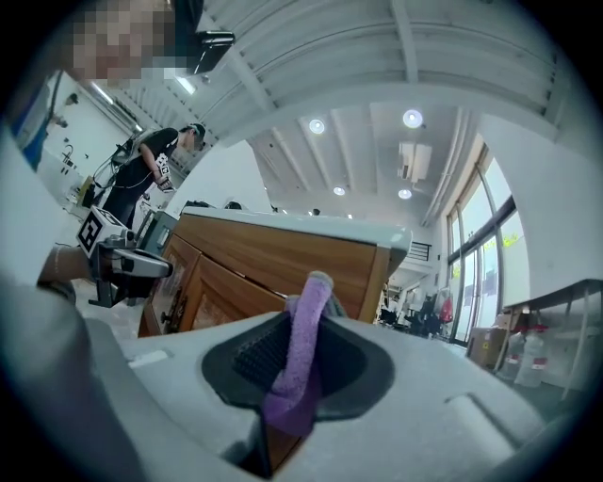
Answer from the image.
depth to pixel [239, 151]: 11 feet
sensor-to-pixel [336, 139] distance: 17 feet
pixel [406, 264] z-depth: 17 feet
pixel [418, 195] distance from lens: 16 feet
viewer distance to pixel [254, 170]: 14 feet
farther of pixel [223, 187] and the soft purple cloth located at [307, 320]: Pixel [223, 187]
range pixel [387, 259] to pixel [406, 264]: 22 feet
